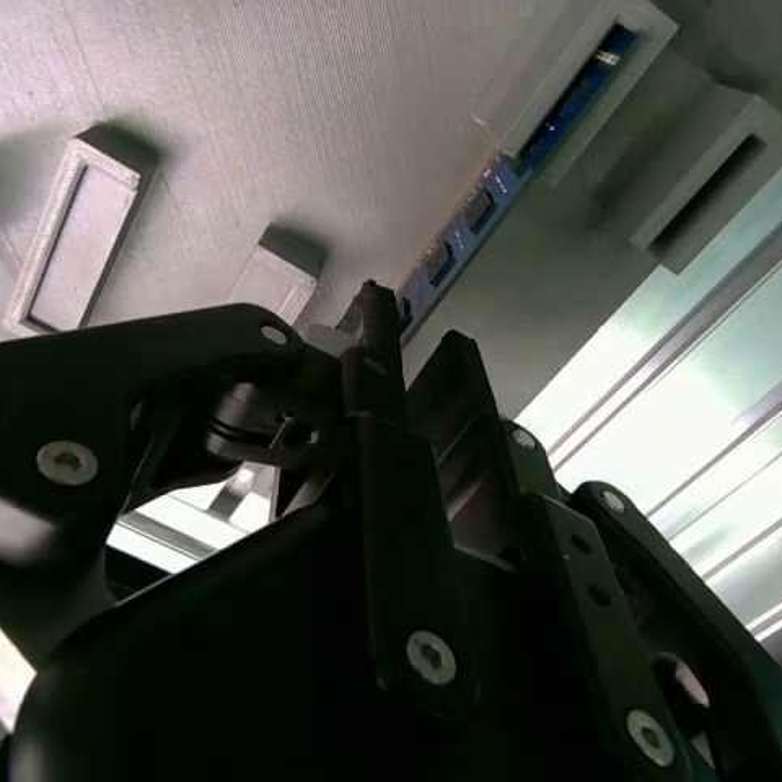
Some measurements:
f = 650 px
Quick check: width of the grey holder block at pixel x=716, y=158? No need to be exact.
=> About 1 in, judging by the image.
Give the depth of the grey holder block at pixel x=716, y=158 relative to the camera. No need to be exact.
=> It's 5 in away.
